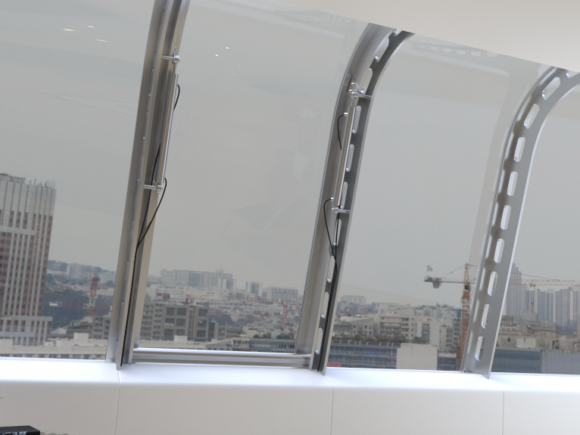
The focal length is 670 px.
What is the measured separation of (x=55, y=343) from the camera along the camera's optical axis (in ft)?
16.1

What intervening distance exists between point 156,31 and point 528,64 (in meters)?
2.84

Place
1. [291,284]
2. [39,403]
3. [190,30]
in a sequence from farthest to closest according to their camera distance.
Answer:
[291,284] → [190,30] → [39,403]

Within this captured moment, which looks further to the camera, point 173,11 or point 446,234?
point 446,234

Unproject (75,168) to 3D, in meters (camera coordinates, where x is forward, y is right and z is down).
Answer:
(4.74, -1.48, -0.34)

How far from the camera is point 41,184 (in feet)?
15.4

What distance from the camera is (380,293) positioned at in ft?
18.4

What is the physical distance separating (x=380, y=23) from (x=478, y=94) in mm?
1732

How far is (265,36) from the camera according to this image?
479 cm

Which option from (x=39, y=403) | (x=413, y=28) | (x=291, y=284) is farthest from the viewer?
(x=291, y=284)

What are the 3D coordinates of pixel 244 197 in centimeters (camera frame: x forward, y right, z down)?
(512, -34, -15)

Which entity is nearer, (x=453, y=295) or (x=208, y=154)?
(x=208, y=154)

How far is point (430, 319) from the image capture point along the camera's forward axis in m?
5.79

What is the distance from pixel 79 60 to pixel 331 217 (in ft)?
6.92

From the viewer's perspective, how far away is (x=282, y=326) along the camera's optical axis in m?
5.39

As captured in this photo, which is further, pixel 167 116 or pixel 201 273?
pixel 201 273

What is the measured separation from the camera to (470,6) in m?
3.70

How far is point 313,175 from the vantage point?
526 centimetres

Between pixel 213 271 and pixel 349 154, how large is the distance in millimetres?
1383

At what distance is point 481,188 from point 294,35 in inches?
84.3

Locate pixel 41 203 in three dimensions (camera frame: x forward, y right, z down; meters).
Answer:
(4.71, -1.70, -0.09)

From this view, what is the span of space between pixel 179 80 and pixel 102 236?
1.24 meters

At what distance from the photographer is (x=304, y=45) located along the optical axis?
4881mm
